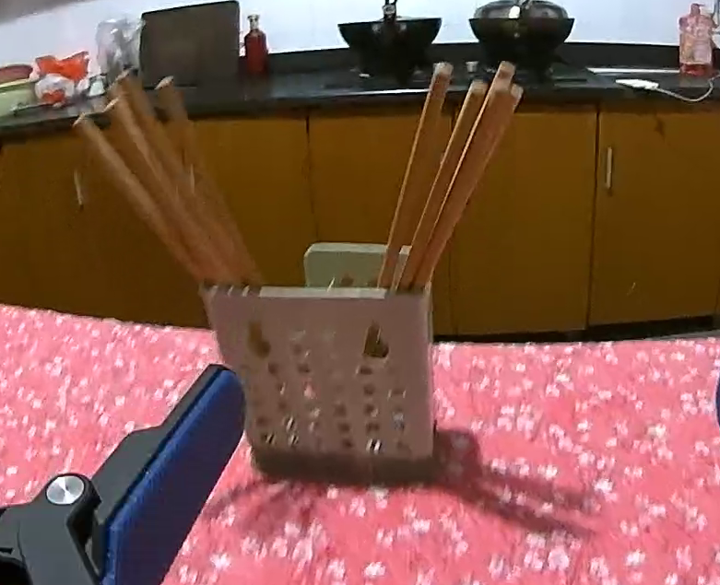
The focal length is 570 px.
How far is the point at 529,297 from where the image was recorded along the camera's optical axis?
1.579m

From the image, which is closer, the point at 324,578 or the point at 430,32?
the point at 324,578

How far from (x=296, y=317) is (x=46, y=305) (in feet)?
6.309

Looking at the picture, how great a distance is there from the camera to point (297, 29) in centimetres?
188.5

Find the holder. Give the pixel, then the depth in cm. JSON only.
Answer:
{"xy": [337, 370], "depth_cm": 34.0}

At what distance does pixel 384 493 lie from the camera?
1.185ft

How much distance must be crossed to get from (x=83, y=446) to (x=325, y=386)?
0.229 metres

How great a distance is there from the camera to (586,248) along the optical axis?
148.4cm

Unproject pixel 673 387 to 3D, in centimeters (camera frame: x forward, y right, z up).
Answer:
(41.5, 25.2, -8.7)

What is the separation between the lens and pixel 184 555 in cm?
31.8

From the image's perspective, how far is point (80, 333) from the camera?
1.904 ft

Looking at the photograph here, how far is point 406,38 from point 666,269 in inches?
39.84

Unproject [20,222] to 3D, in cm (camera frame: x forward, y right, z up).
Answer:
(175.2, -121.9, 18.7)

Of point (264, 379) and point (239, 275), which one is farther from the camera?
point (264, 379)

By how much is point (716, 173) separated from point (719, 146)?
8.0 cm

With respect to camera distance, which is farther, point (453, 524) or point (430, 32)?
point (430, 32)

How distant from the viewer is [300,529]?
1.106ft

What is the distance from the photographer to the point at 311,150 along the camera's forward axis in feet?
4.854
